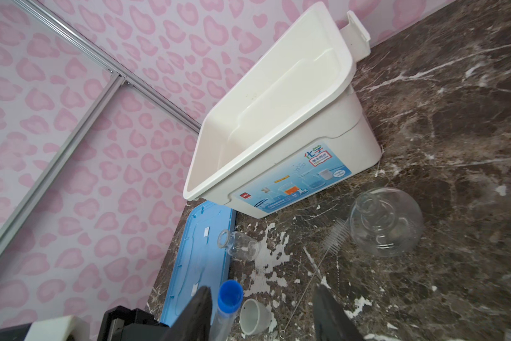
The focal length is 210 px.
Prompt: how far do I still have to push forward to be even with the white bin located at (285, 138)
(Unit: cm) No need to be exact.
Response: Still 20 cm.

Prompt: How much should the hand move up or down, in its own frame, to line up with the white bin (cm)? No need to be exact.
Response: Move 1 cm up.

Prompt: Must the jaws be moved left so they line up with the blue cap located at (231, 290)? Return a boolean.
Response: True

Prompt: Is the gripper to the left of the white bin in the image? Return a boolean.
Response: True

